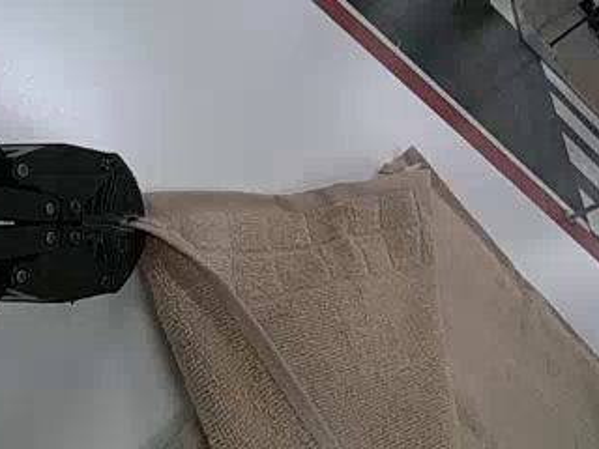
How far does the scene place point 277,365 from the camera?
0.213 metres

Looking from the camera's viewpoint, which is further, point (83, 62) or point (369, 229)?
point (369, 229)

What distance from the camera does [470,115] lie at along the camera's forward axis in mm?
2927

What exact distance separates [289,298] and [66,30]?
214mm

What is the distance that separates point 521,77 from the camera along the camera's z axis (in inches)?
172.17

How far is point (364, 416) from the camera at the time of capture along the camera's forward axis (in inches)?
9.13

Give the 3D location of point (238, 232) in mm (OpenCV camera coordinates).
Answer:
(-37, 5, 241)

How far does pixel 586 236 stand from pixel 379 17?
7.380ft

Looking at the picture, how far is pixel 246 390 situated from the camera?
0.200 meters

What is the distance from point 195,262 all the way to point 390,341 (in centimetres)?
13.9

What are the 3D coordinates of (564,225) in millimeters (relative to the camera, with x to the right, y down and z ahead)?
(1889, 7, 2965)

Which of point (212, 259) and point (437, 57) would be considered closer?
point (212, 259)

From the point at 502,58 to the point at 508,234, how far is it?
182.70 inches

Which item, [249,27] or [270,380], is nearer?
[270,380]

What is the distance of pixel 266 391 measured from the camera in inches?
8.08

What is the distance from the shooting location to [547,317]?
1.324 ft

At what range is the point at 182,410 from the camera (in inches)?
7.35
